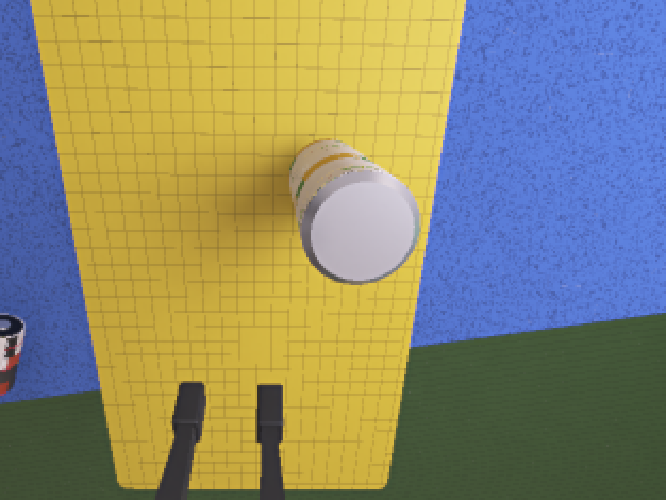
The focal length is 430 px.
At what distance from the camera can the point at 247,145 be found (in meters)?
0.30

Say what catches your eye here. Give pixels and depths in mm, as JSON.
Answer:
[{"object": "can", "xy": [352, 213], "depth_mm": 186}]

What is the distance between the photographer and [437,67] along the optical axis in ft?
0.99

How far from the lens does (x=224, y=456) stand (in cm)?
39.3

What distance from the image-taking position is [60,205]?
0.960ft

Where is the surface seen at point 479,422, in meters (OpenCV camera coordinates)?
(0.404, 0.494, 1.257)

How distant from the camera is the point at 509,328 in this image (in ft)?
1.26

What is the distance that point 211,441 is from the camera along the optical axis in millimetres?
384

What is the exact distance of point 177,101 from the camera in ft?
0.92

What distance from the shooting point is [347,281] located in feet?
0.65
